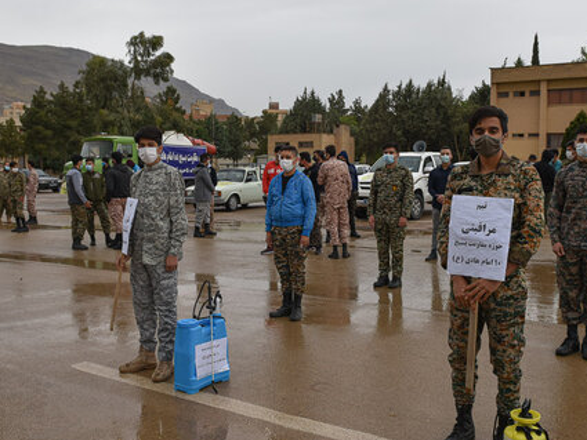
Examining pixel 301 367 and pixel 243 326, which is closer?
pixel 301 367

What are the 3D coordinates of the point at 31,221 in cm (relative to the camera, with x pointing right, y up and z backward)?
(-775, -5, -1863)

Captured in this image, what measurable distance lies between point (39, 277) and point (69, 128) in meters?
58.6

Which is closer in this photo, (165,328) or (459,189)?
(459,189)

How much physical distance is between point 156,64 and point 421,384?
58.3m

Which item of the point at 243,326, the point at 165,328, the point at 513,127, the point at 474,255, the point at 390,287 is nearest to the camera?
the point at 474,255

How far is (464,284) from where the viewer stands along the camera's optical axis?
3713mm

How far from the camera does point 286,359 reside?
570cm

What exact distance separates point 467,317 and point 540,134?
51.9 meters

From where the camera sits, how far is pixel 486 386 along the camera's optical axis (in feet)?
16.2

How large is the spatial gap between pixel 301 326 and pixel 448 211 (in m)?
3.40

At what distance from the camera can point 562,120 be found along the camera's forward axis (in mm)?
50937

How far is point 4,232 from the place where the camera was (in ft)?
54.8

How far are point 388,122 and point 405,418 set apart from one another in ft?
206

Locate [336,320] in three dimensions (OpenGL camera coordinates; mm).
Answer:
(492, -1157, -7124)

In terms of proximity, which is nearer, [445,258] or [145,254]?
[445,258]

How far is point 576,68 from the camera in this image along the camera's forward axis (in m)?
50.3

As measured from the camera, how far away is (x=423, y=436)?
4036 millimetres

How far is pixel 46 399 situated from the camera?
4.75m

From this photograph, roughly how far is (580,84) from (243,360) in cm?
5249

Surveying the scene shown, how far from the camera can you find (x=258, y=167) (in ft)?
88.8

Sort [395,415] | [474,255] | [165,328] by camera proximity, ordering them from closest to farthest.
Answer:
[474,255]
[395,415]
[165,328]

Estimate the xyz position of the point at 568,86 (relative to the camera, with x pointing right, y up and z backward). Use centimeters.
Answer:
(2263, 1101, -5129)
